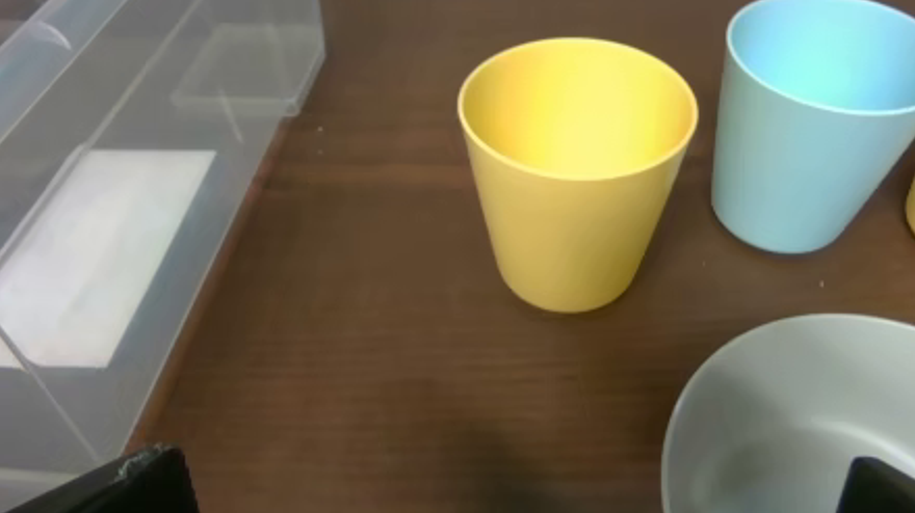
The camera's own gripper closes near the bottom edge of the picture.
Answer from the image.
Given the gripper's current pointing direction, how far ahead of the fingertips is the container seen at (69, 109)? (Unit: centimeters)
Estimated 9.6 centimeters.

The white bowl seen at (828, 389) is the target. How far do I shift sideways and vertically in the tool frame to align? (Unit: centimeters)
Move 10.4 centimeters right and 5.7 centimeters down.

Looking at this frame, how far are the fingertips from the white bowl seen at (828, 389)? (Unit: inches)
roughly 6.3 inches

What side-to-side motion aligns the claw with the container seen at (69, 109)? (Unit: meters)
Close to 0.110 meters left.

